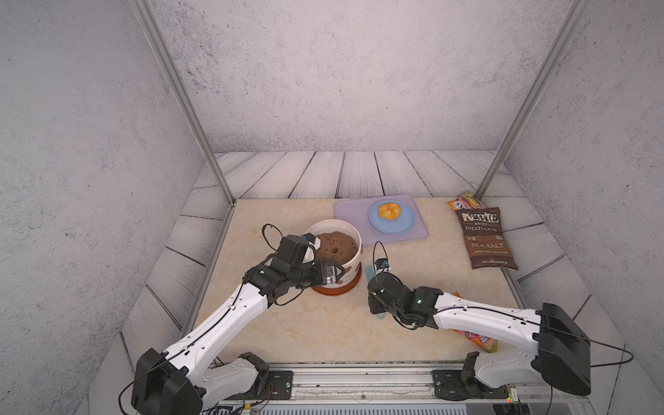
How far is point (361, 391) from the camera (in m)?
0.738
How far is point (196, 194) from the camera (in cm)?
99.6
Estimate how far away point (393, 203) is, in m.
1.170
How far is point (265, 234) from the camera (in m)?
0.636
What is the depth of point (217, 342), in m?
0.447
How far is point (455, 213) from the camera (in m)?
1.153
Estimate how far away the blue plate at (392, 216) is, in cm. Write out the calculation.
Physical span ≈ 19.9 cm
Edges: (369, 216), (415, 216)
Apparent span = 415 − 369 = 46 px
Focal length ≈ 260 px
Depth = focal length × physical span ÷ apparent span = 260 × 19.9 ÷ 46 = 112.5 cm
